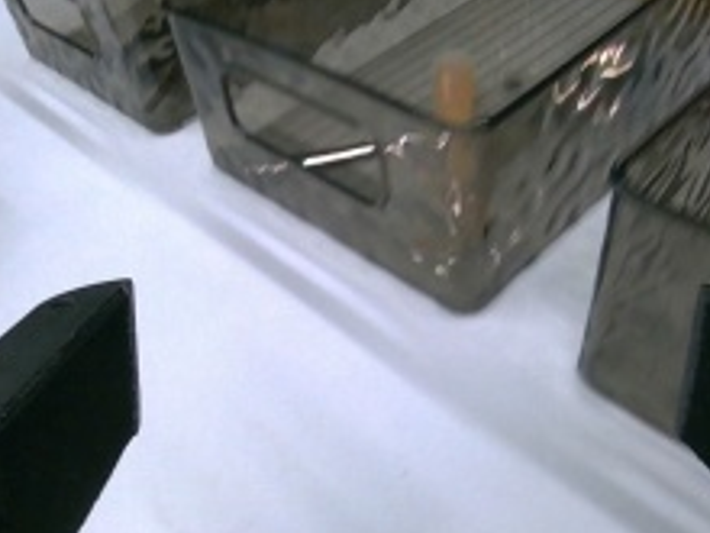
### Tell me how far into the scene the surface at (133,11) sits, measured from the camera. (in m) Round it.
0.30 meters

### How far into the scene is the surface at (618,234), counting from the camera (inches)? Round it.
7 inches

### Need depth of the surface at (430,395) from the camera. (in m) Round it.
0.22 meters

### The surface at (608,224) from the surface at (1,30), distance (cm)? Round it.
43 centimeters

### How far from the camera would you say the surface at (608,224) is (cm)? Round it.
17 centimeters

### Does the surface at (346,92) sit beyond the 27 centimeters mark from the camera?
No

